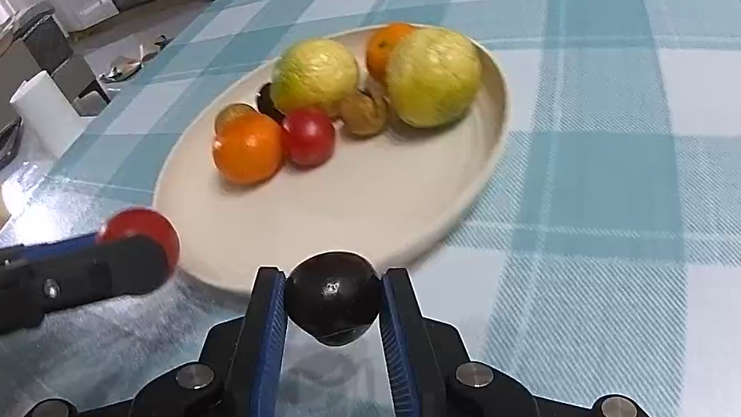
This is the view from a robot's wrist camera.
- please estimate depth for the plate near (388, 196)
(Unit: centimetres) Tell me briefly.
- From the viewpoint of this photo, the plate near (388, 196) is 22.4 centimeters away.
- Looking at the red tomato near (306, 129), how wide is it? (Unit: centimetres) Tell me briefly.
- Edge to edge, the red tomato near (306, 129) spans 2.7 centimeters.
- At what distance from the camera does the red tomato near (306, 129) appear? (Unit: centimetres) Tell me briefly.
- Relative to the camera, the red tomato near (306, 129) sits at a depth of 24.7 centimeters.
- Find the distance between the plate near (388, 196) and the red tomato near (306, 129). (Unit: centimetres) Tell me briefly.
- The straight-line distance between the plate near (388, 196) and the red tomato near (306, 129) is 5.6 centimeters.
